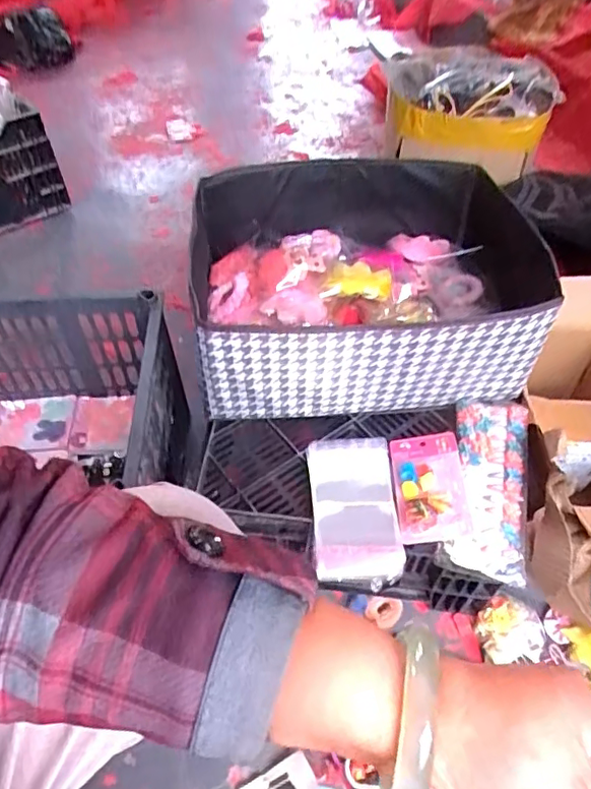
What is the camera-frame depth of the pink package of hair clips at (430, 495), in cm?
65.6
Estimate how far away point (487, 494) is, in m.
0.645
